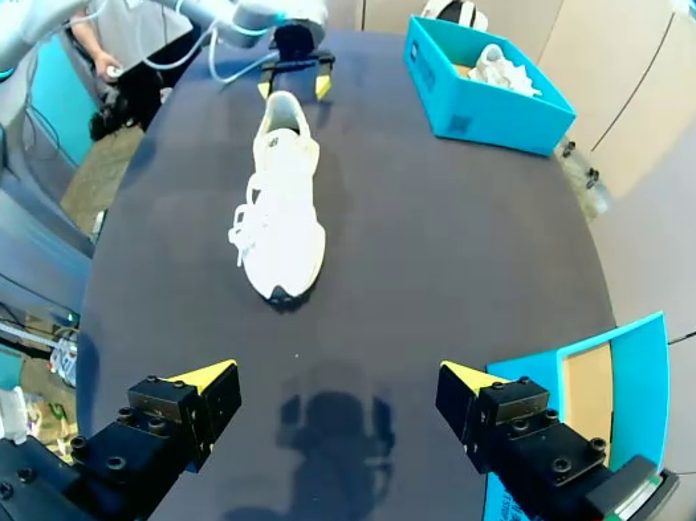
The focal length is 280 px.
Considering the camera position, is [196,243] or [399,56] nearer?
[196,243]

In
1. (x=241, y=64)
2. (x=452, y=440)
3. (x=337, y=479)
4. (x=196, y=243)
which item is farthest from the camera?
(x=241, y=64)

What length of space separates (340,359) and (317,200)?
22.8 centimetres

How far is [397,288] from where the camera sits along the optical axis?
0.358 metres

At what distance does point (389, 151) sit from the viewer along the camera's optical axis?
0.455 m

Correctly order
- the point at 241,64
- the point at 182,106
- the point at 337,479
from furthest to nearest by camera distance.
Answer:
1. the point at 241,64
2. the point at 182,106
3. the point at 337,479

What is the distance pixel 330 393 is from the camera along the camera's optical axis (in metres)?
0.303

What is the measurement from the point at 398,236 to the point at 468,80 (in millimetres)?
290

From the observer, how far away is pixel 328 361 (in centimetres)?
31.8

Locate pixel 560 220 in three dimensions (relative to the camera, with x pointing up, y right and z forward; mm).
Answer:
(79, 412, 423)

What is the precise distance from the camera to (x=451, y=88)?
0.381 meters

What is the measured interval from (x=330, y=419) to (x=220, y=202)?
1.154 ft

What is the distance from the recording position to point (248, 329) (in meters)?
0.328

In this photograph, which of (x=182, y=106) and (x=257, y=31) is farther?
(x=182, y=106)

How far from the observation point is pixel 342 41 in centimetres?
65.7

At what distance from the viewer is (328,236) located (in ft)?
1.261

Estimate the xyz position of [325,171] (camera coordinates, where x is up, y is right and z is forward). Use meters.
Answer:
(0.142, -0.035, 0.430)

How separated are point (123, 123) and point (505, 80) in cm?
263.8

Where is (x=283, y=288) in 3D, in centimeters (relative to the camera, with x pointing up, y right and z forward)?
(-3.0, -7.0, 29.6)

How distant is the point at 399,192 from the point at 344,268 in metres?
0.153

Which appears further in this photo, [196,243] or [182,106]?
[182,106]

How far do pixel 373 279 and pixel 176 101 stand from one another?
65.9cm

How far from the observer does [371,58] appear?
0.607m
